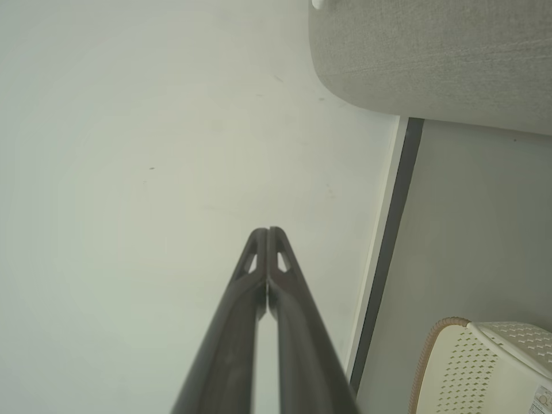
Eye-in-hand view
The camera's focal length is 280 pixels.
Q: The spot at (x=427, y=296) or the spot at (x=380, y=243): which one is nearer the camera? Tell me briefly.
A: Looks like the spot at (x=427, y=296).
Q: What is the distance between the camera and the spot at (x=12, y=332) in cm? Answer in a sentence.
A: The spot at (x=12, y=332) sits about 55.2 cm away.
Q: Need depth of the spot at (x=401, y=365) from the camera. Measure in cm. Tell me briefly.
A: About 60.7 cm.
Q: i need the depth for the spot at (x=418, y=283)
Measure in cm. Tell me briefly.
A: 58.3 cm from the camera.
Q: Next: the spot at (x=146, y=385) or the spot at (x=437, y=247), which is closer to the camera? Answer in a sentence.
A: That's the spot at (x=437, y=247).
